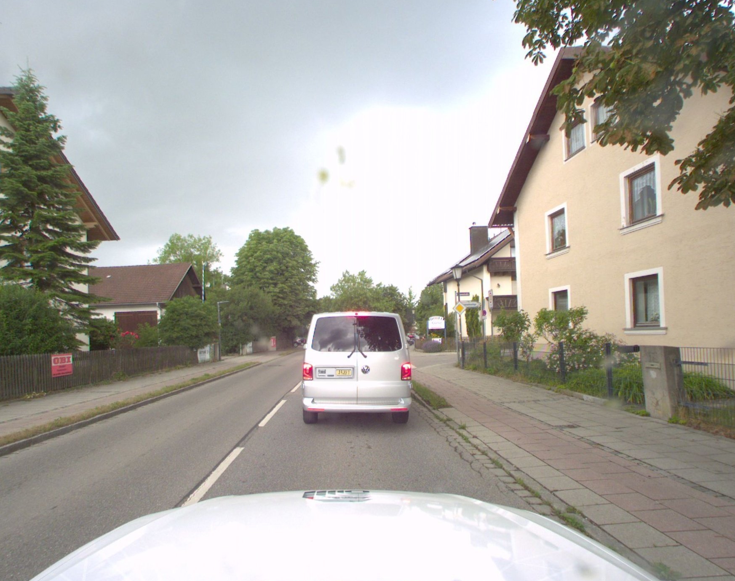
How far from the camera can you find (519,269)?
18023 mm

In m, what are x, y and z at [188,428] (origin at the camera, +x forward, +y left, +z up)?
(6.54, 3.08, -2.32)

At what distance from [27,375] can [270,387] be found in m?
6.22

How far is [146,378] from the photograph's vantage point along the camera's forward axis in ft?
47.4

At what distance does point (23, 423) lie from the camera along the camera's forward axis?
6.51 m

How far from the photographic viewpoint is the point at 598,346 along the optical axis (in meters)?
10.9

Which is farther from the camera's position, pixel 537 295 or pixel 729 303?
pixel 537 295

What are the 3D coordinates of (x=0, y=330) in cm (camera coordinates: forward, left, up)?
(944, 928, -98)

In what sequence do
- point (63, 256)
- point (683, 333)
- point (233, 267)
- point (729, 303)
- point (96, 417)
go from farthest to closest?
point (233, 267) → point (63, 256) → point (683, 333) → point (729, 303) → point (96, 417)

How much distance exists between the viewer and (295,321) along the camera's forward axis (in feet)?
149

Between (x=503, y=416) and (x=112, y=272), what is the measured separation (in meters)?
41.7

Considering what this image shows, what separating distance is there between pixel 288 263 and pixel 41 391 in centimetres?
3801

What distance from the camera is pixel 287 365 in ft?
72.5

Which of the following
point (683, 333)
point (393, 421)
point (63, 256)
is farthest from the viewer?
point (63, 256)

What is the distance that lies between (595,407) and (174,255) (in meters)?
43.7

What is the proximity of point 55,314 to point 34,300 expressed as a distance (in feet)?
2.46

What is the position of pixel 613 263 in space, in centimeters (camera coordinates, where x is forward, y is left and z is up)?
(1280, -708, 70)

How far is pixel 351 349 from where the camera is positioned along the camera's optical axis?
6.52m

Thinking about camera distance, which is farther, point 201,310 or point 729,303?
point 201,310

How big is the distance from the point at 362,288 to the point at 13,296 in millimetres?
68368

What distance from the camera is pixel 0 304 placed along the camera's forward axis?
9.57 metres

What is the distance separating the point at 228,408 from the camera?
27.6 ft

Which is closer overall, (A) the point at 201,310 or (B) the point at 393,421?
(B) the point at 393,421
